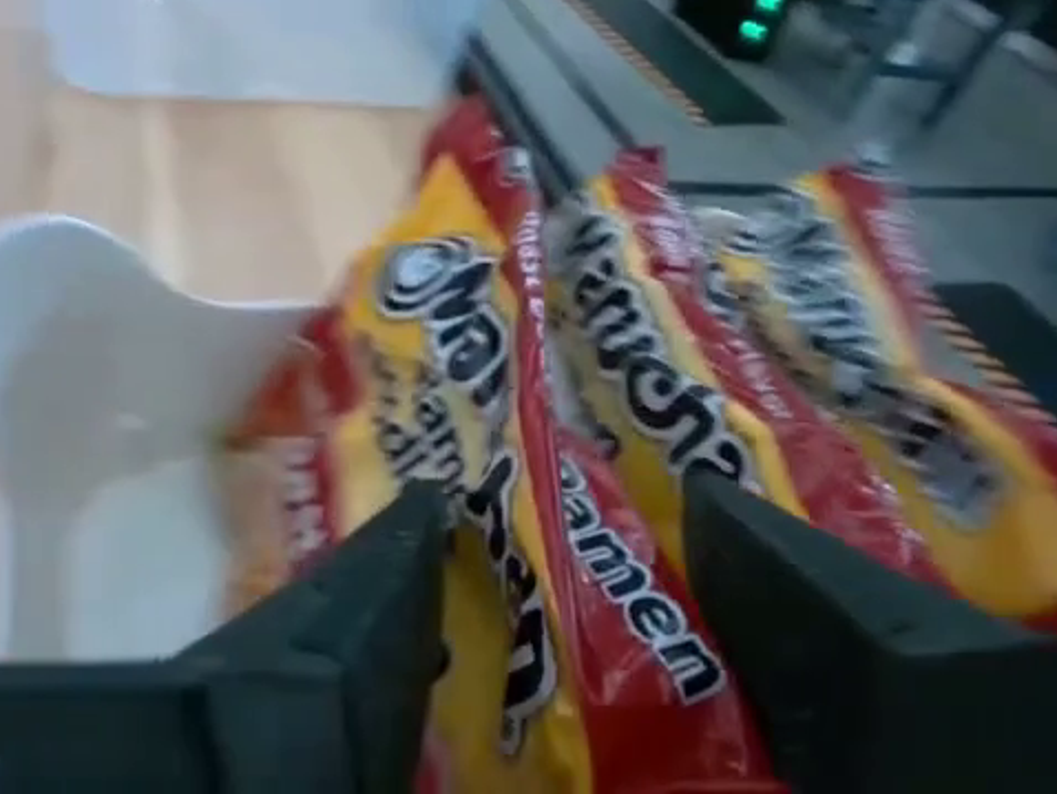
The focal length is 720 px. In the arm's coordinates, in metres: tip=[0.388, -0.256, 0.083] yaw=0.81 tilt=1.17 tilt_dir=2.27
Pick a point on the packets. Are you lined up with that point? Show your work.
Packets: at (624, 419)
Going straight down, the gripper lands at: (558, 517)
Offset right in the picture ≈ 0.010 m
Offset up in the picture ≈ 0.017 m
Picture right, in the arm's axes = (cos(yaw), sin(yaw)) = (cos(0.81), sin(0.81)) = (0.689, 0.724)
Picture up, in the arm's axes = (-sin(yaw), cos(yaw)) = (-0.724, 0.689)
Move = offset right · picture right + offset up · picture up = 0.010 · (0.689, 0.724) + 0.017 · (-0.724, 0.689) = (-0.005, 0.019) m
Target = tip + move = (0.388, -0.256) + (-0.005, 0.019) = (0.383, -0.237) m
Length of the move = √((-0.005)² + 0.019²) = 0.01965 m
Lined up (within 0.02 m)? 0.01965 < 0.02, so yes
